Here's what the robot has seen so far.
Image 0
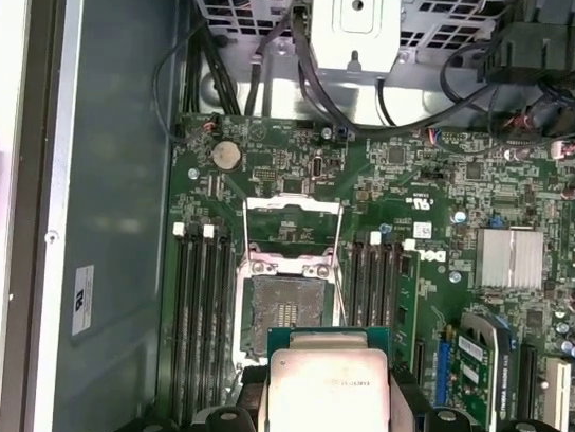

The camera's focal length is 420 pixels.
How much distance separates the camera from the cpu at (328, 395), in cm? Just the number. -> 14.7
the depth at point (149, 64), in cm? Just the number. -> 25.9
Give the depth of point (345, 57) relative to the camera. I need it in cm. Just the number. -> 22.4
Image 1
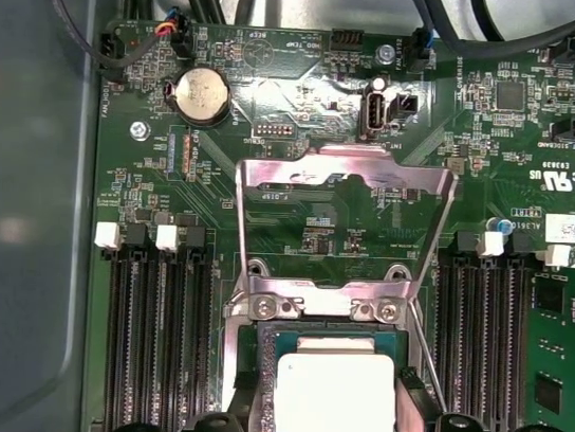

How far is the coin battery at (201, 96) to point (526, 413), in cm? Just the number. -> 17.1
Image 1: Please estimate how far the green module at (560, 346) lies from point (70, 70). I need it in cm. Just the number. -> 19.5
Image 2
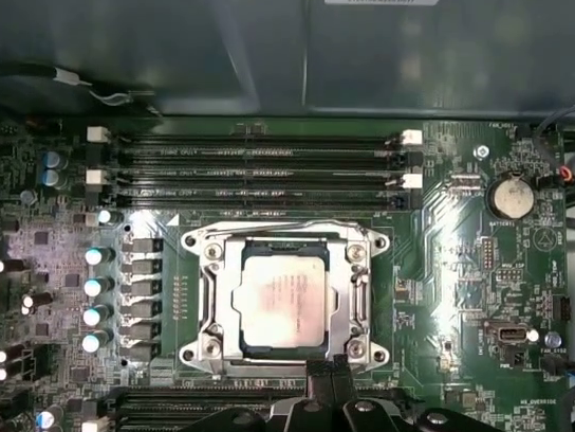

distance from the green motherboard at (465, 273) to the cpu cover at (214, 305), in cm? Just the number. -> 12.5
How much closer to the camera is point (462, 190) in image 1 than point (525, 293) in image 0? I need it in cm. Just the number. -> 13.7
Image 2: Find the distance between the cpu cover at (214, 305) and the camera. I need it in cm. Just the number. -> 20.4
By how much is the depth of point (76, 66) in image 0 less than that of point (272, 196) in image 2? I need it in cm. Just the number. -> 5.2
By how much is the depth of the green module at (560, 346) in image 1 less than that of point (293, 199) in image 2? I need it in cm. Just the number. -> 6.8
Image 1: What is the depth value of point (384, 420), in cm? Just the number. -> 14.4
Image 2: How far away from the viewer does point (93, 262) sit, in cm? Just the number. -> 20.2
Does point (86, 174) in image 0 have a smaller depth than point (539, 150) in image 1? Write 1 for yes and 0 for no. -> 0
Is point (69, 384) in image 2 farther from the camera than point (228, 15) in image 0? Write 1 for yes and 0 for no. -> 0
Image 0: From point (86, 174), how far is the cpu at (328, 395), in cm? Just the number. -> 13.9
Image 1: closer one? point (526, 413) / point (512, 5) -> point (526, 413)
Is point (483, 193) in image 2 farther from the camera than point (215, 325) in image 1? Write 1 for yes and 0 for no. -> 1
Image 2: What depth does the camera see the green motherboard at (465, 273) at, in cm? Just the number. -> 20.7
